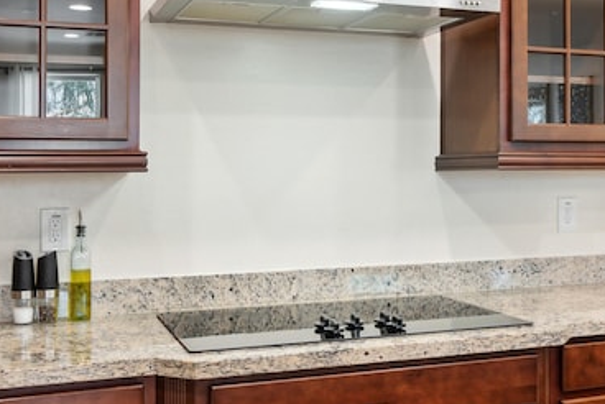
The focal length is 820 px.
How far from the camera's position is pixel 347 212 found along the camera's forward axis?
2.65 m

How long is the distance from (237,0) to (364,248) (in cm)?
95

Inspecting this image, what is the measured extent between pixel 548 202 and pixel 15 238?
175 centimetres

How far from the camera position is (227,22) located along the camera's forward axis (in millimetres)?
2469

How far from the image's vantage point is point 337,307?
8.14 ft

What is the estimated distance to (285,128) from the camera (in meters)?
2.58

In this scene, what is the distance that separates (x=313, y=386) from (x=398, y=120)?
105 cm

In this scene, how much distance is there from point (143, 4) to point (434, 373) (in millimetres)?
1348

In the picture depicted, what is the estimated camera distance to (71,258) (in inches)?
91.3

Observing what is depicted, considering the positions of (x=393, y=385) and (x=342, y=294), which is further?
(x=342, y=294)

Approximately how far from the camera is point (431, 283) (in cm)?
273

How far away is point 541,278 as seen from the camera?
2858 mm

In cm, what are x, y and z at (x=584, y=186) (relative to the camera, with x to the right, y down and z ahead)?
(102, -6, 292)

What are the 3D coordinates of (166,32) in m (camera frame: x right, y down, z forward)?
(-0.40, -0.51, 2.45)

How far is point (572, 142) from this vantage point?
2.49m

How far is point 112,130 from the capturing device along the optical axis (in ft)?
6.89

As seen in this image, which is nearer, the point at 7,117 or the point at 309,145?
the point at 7,117

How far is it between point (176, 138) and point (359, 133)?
587 millimetres

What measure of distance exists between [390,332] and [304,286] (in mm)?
557

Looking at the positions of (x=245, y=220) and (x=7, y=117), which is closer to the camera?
(x=7, y=117)

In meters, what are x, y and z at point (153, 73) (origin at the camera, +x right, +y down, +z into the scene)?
(-0.44, -0.38, 2.45)
